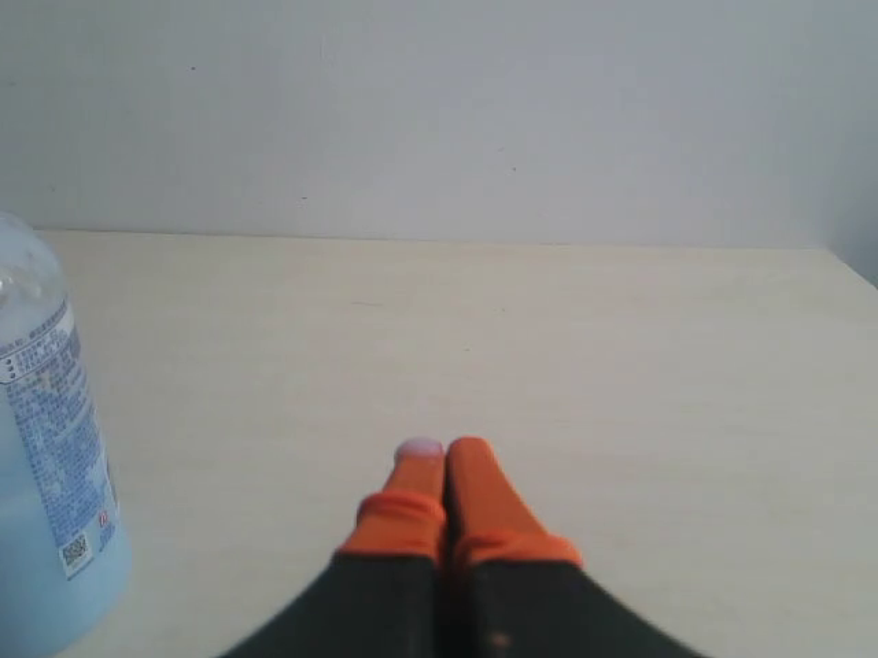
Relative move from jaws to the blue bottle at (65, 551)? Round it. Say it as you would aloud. Left by six inches, down by five inches, forward by five inches
